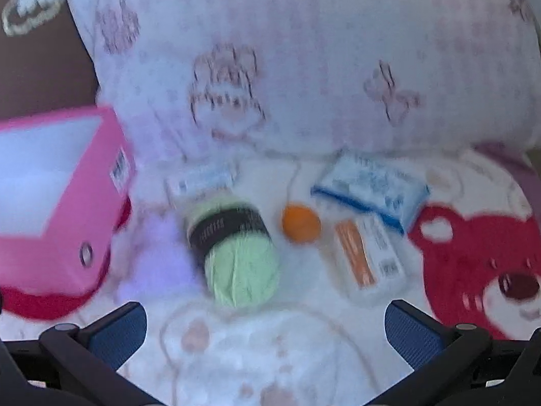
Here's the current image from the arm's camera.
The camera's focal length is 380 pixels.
Which should a helper touch first if told to work through the objects from right to left in this photo, the orange label at (362, 266) or the blurred fluffy lilac ball at (158, 254)?
the orange label

To push the blue-and-white tissue pack at (374, 188) aside, should the gripper travel along the right or left part of the frame?
right

If the robot clears objects from right to left in the image, which does it pick first, the small white packet at (201, 179) or the small orange ball at (300, 223)?
the small orange ball

If I poke the left side of the small white packet at (201, 179), as seen in the image, does it move closer to the orange label at (362, 266)?
yes

